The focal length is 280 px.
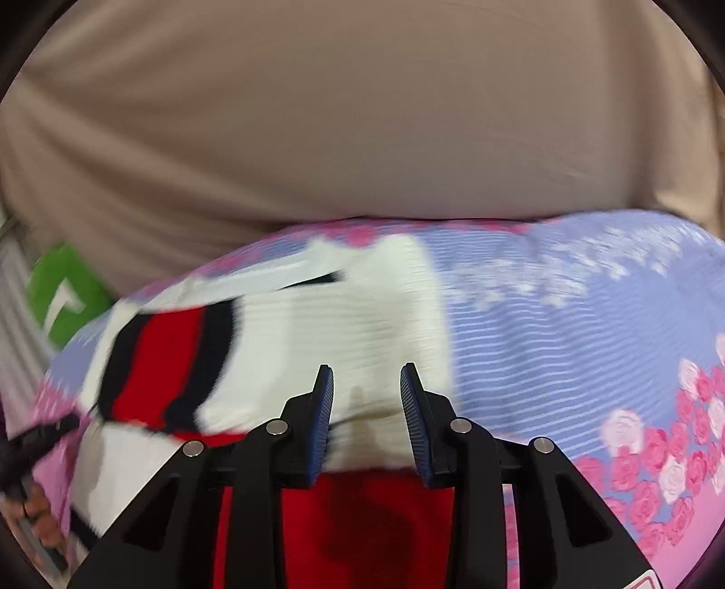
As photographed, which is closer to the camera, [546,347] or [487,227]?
[546,347]

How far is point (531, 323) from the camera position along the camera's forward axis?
0.174 m

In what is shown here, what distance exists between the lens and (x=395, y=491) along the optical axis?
5.10 inches

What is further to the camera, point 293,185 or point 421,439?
point 293,185

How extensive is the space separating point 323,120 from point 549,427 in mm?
276

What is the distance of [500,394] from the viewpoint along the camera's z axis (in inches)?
6.03

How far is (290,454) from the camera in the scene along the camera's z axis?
0.234 ft

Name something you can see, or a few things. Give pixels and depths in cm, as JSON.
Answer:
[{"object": "beige curtain", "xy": [363, 113], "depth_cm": 19.1}]

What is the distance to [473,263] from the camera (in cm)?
23.5

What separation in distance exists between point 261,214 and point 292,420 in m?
0.270

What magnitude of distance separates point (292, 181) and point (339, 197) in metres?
0.051

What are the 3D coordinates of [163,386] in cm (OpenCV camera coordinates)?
(-19.3, 7.9, 21.4)

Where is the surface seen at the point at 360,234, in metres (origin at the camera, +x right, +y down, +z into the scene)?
(-0.003, -0.076, 0.299)

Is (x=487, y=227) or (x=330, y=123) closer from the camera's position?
(x=330, y=123)

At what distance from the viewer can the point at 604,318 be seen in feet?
0.509

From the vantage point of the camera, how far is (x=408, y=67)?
6.09 inches

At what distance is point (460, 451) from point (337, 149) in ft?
0.786

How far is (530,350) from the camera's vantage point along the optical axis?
0.163 m
